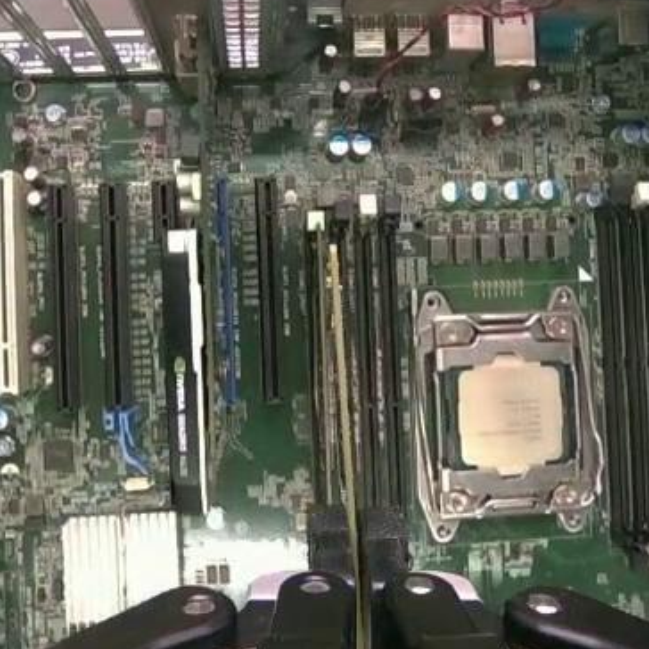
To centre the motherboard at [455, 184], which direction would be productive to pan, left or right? right
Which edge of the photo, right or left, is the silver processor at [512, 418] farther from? left
